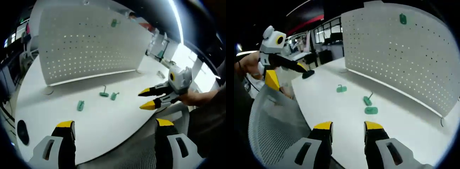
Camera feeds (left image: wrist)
For the white table @ <105, 123> versus the perforated mounting plate @ <84, 49>, the deeper object is the perforated mounting plate.
The spot at <130, 75> lies at roughly 57.4 centimeters from the camera.
The spot at <55, 61> has a depth from the camera of 22.9 centimeters.
